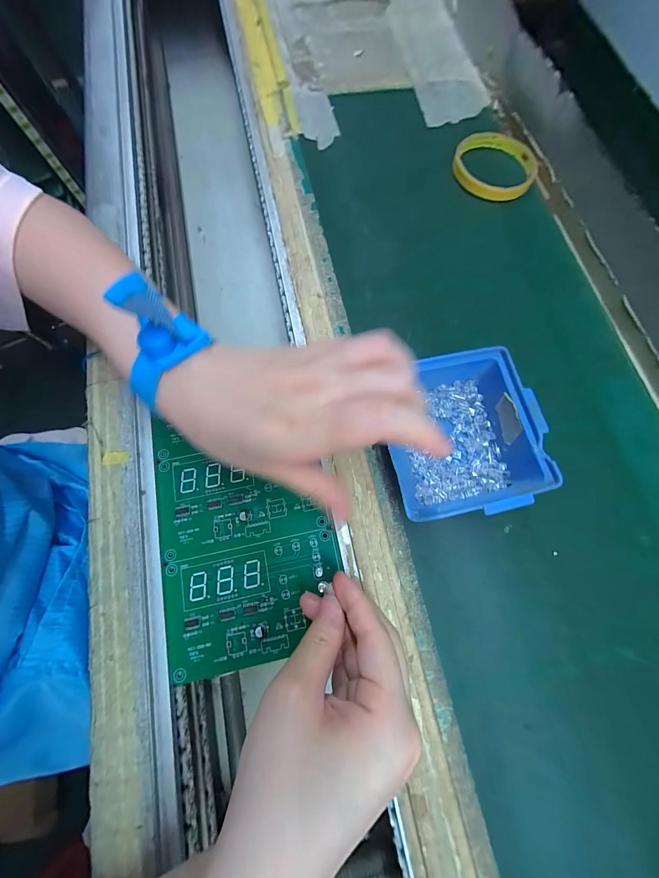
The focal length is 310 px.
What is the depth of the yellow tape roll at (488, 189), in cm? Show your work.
Edge pixels: (451, 167), (538, 167)
Real size ~ 9.0 cm
Size in the image = 538 - 451 = 87 px
Depth = focal length * real size / size in the image = 310 * 9.0 / 87 = 32.1 cm
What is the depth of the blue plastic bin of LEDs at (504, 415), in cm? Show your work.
Edge pixels: (444, 355), (487, 515)
Real size ~ 11.7 cm
Size in the image = sqrt((487 - 444)**2 + (515 - 355)**2) = 166 px
Depth = focal length * real size / size in the image = 310 * 11.7 / 166 = 21.8 cm
